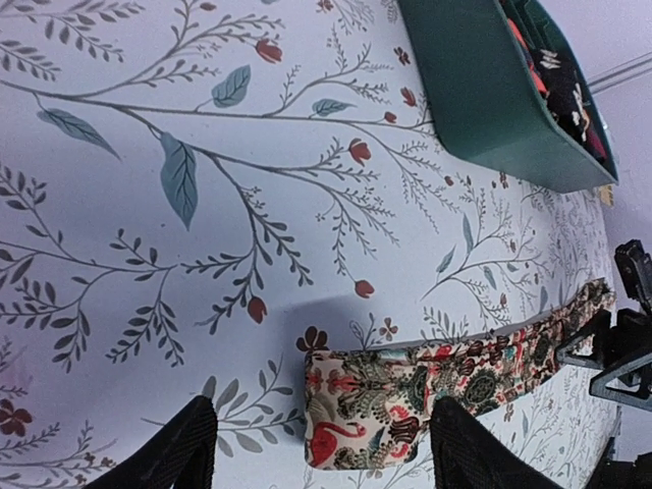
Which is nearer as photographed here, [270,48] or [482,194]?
[270,48]

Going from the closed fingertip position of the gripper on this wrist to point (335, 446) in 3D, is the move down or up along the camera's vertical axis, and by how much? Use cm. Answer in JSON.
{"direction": "down", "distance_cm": 2.5}

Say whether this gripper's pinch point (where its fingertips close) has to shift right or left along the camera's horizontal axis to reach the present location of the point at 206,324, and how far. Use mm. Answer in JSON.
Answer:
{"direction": "left", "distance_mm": 45}

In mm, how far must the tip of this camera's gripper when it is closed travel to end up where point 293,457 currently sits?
60

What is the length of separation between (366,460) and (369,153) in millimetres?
153

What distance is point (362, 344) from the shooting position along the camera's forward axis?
0.535ft

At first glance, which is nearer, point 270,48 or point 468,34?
point 270,48

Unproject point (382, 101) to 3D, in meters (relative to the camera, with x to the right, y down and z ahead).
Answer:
(0.038, -0.087, 0.206)

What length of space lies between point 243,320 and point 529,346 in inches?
9.20

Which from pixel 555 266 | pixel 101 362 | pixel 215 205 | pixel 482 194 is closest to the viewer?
pixel 101 362

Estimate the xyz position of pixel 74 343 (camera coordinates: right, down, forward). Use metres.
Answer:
(-0.086, 0.036, 0.096)

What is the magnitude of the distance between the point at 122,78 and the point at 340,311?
0.472 ft

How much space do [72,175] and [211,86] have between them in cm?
7.4

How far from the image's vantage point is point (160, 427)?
0.106 meters

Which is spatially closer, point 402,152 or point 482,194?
point 402,152

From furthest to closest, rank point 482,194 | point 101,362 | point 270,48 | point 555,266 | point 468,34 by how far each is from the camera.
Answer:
point 555,266 → point 482,194 → point 468,34 → point 270,48 → point 101,362

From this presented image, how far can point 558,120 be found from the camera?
0.199m

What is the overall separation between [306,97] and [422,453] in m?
0.212

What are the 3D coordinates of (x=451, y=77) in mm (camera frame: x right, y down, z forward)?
(89, -111, 211)

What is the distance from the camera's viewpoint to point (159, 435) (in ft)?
0.222

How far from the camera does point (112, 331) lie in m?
0.105

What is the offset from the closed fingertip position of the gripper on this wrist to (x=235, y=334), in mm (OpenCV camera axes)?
(-35, -14, 37)

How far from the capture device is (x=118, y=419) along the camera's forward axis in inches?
3.89

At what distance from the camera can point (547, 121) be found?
0.537 ft

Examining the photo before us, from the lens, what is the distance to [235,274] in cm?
13.6

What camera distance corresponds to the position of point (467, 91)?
0.201 meters

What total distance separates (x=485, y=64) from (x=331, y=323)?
0.595ft
